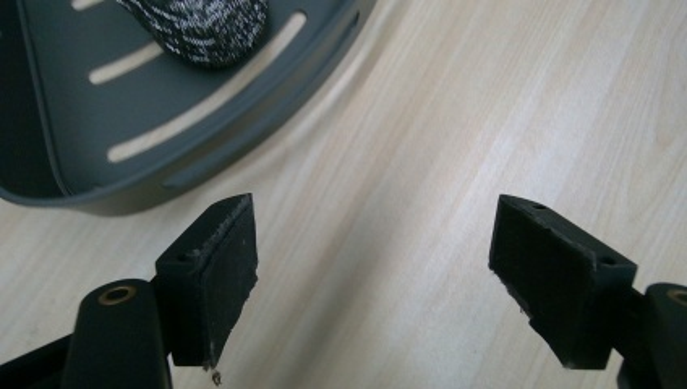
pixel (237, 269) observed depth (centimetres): 9
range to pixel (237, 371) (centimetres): 15
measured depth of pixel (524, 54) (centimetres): 18
